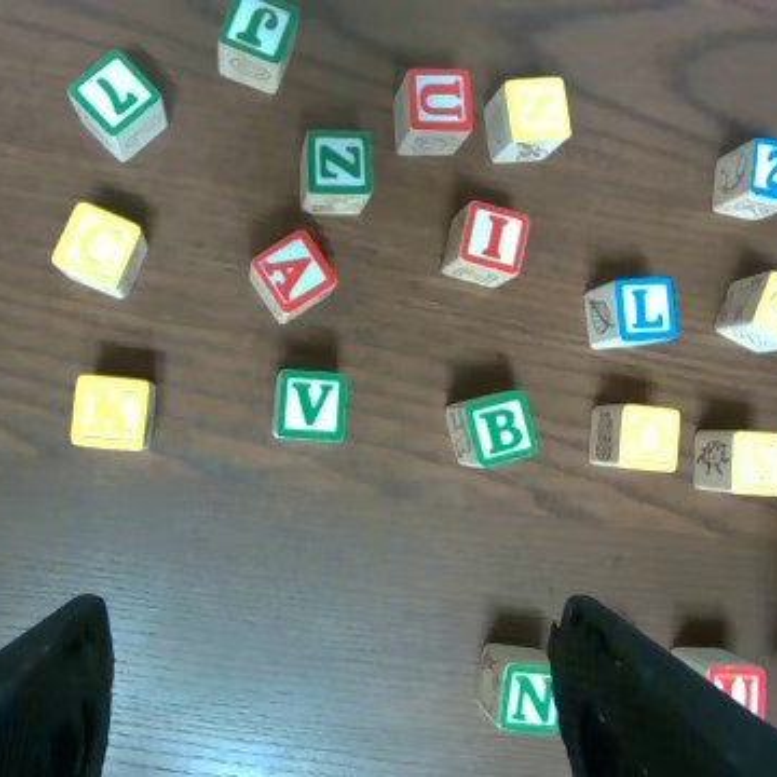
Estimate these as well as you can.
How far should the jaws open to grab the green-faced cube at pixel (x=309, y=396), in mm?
Approximately 31 millimeters.
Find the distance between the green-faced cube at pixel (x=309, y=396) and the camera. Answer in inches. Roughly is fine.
Approximately 12 inches.
